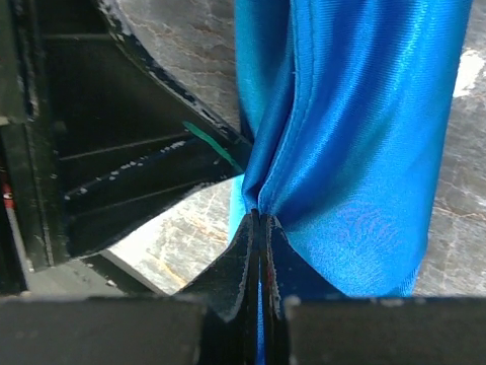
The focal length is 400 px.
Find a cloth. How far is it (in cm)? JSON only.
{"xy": [352, 10], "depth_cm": 13.0}
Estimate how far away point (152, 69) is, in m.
0.101
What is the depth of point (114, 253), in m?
0.228
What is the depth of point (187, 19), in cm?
15.3
